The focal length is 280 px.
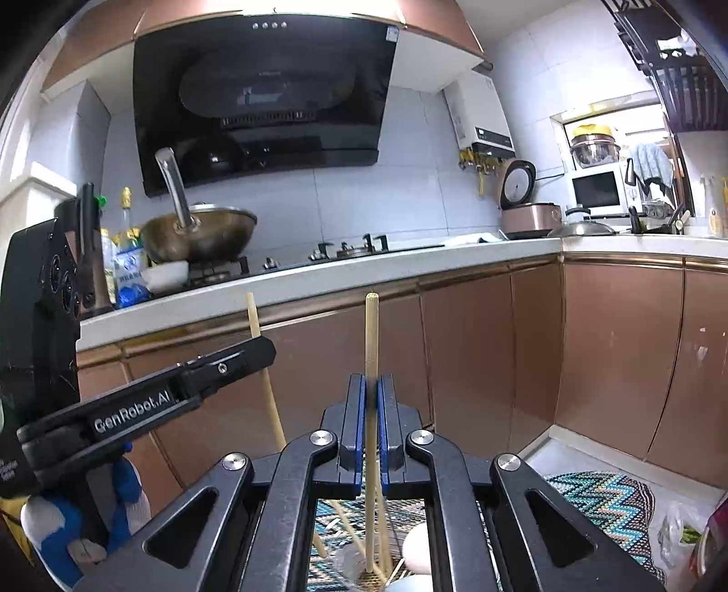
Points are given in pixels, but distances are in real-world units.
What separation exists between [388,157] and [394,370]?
0.955 m

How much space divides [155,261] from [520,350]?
1.000 metres

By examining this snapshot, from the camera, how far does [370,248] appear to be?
72.8 cm

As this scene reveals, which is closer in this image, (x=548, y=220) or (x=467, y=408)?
(x=467, y=408)

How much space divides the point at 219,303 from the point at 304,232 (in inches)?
26.13

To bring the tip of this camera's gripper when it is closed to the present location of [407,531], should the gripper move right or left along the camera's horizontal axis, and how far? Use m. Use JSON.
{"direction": "right", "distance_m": 0.048}

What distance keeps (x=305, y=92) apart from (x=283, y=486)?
97.4cm

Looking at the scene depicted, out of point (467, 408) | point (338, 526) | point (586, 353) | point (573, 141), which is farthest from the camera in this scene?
point (573, 141)

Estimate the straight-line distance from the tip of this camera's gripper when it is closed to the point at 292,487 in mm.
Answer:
76

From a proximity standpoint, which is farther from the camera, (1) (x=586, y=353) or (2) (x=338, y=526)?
(1) (x=586, y=353)

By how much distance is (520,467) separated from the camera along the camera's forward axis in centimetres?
5.7

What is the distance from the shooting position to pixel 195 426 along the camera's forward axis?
1.286ft

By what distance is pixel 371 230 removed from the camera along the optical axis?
43.06 inches

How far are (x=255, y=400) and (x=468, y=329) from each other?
46.7 cm

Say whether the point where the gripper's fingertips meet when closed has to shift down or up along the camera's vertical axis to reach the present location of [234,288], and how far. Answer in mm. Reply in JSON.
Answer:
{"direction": "up", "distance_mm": 69}

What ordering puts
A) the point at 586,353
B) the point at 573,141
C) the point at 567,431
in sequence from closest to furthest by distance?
the point at 586,353 → the point at 567,431 → the point at 573,141

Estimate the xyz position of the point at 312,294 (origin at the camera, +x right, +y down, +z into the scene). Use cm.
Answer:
(-9.5, -2.5, 45.1)

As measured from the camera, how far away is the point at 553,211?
1.055 metres

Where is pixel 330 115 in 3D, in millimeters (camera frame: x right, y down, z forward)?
(-138, -666, 786)

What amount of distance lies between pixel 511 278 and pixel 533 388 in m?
0.392

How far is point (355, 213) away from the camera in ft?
3.476

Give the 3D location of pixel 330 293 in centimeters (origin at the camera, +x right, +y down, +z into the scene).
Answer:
(-6.7, -2.9, 46.8)

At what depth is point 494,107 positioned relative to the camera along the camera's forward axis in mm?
1132

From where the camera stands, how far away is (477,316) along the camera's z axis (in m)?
0.618

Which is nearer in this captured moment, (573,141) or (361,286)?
(361,286)

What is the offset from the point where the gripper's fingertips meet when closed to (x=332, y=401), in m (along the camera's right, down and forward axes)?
(-0.071, 0.130, 0.364)

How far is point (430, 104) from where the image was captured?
1.141 metres
